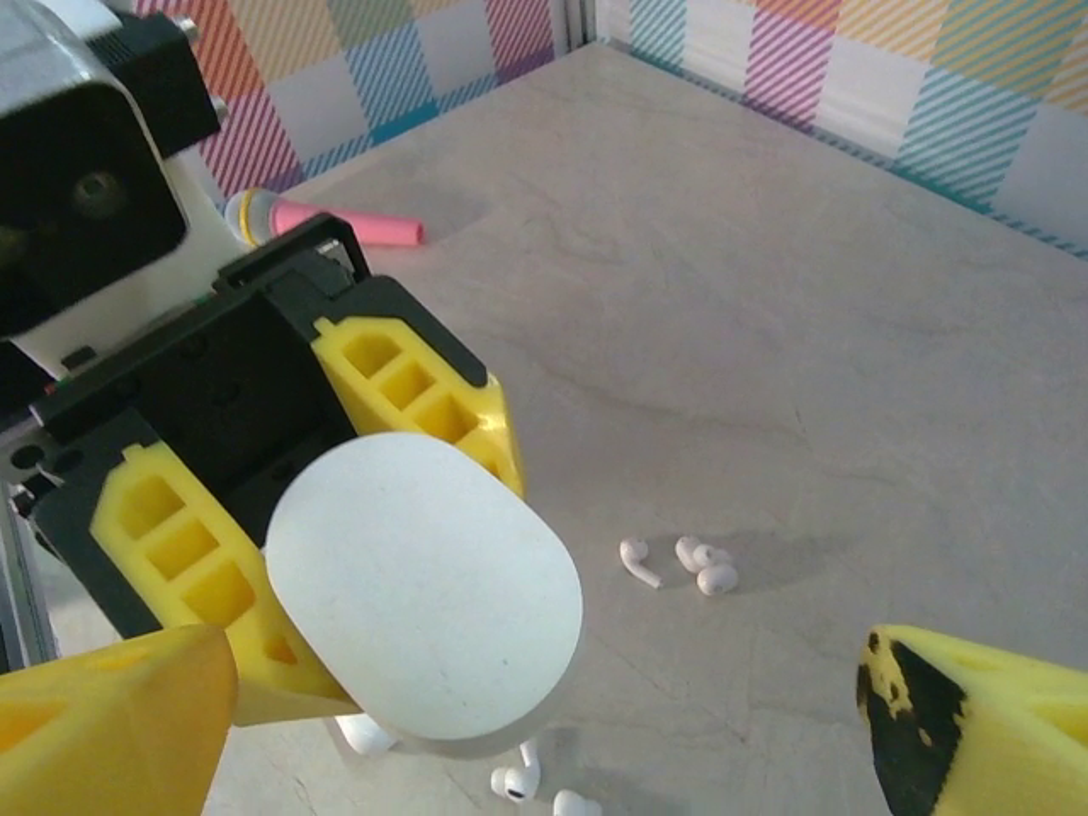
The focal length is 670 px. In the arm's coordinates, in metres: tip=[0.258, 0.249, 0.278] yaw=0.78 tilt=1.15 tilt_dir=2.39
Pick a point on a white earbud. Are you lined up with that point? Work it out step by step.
White earbud: pixel (512, 782)
Where the gripper would land if lowered straight down: (549, 670)
Offset right in the image ~ -0.040 m
Offset up in the image ~ 0.031 m (measured in the arm's xy plane; from this camera angle, the point appears below the landing spot)
Image right, in the arm's axes = (cos(yaw), sin(yaw)) = (cos(0.78), sin(0.78)) = (0.711, 0.703)
Image up, in the arm's axes = (-sin(yaw), cos(yaw)) = (-0.703, 0.711)
Move = offset right * image right + offset up * image up = -0.040 * (0.711, 0.703) + 0.031 * (-0.703, 0.711) = (-0.050, -0.006) m
New position = tip + move = (0.258, 0.249) + (-0.050, -0.006) = (0.208, 0.243) m
Length of the move = sqrt((-0.050)**2 + (-0.006)**2) = 0.050 m
Lined up (within 0.02 m)? 0.050 >= 0.02, so no
